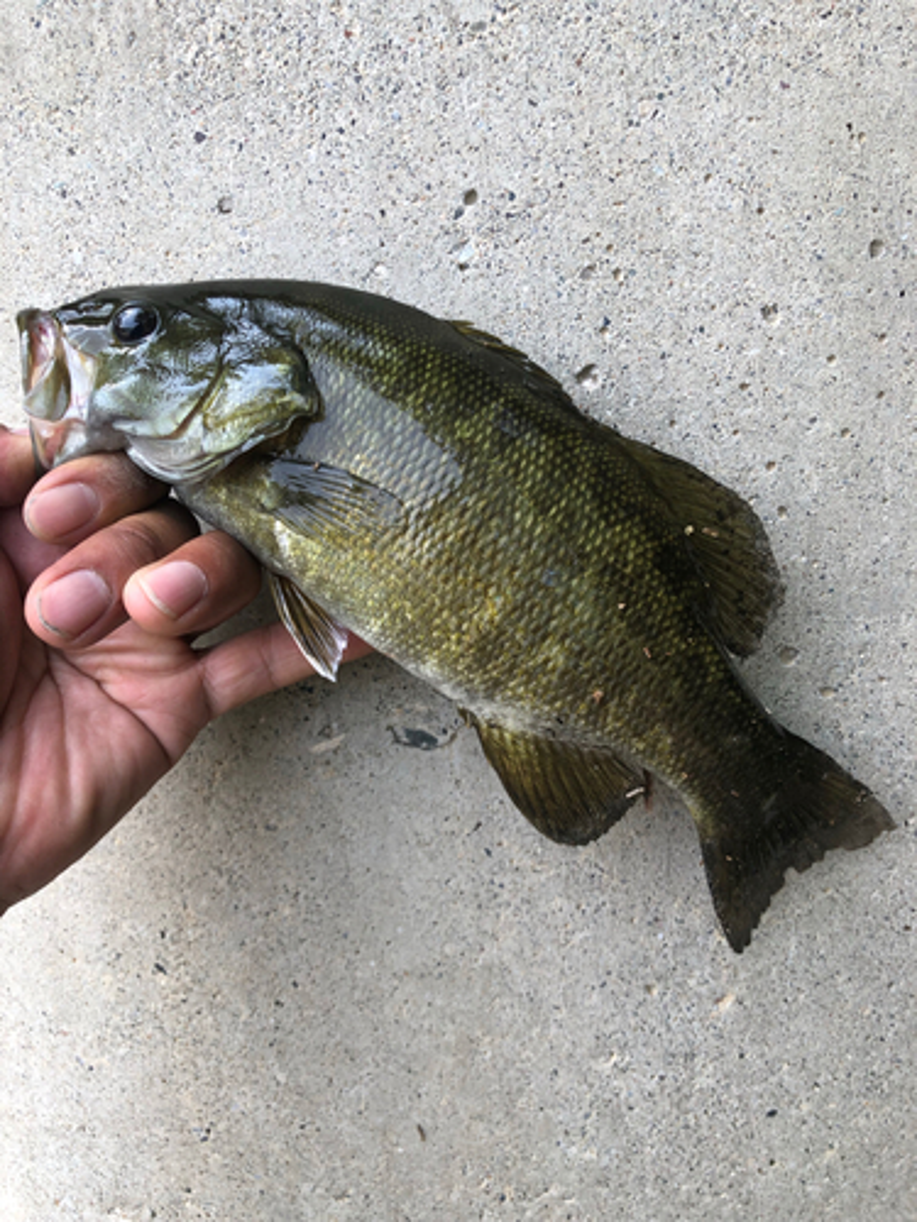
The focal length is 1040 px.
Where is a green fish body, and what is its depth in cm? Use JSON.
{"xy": [468, 546], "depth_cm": 22.9}
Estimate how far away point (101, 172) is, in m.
0.30
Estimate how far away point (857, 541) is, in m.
0.29
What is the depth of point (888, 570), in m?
0.29
